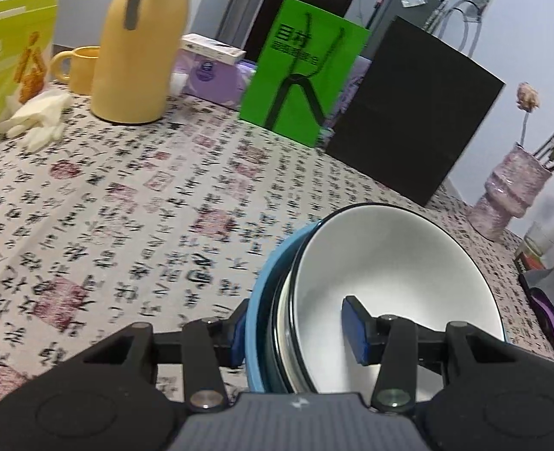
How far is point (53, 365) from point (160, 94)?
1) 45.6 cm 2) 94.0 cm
1
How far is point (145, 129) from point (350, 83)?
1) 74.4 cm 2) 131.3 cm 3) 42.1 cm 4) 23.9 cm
3
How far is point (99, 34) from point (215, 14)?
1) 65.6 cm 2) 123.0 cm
2
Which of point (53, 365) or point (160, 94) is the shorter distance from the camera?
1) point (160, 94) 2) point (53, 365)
2
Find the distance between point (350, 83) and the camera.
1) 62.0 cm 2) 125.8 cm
1
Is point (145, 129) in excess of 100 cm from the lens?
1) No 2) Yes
1
